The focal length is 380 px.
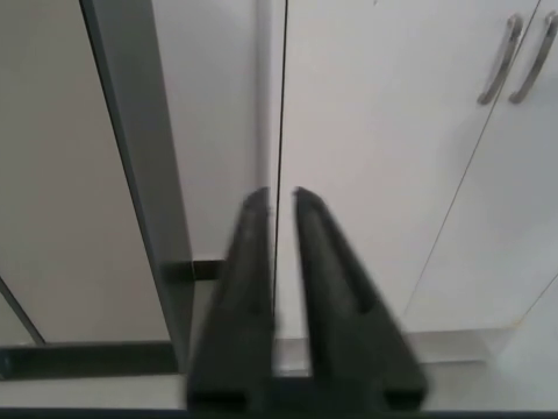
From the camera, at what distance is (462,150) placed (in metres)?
0.441

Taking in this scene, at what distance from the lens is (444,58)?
36.4cm

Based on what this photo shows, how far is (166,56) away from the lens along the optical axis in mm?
587

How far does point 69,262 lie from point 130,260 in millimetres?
90

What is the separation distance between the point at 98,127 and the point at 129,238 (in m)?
0.188

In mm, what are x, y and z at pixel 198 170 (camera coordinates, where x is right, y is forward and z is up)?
(-169, 781, 81)

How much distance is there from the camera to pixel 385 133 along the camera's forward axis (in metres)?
0.417

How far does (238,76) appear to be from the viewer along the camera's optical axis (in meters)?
0.625

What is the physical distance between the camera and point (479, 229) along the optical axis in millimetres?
540

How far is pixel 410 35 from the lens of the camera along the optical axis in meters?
0.346

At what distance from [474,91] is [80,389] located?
87.4 centimetres

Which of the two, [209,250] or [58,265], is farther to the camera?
[209,250]

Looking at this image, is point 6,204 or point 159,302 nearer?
point 6,204

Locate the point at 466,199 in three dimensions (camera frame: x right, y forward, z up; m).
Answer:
(0.236, 0.497, 0.012)

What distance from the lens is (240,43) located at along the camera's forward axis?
23.07 inches

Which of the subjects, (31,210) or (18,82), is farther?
(31,210)

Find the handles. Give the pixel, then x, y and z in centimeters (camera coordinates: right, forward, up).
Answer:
(506, 58), at (21.1, 37.0, 14.0)

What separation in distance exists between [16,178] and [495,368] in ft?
3.205
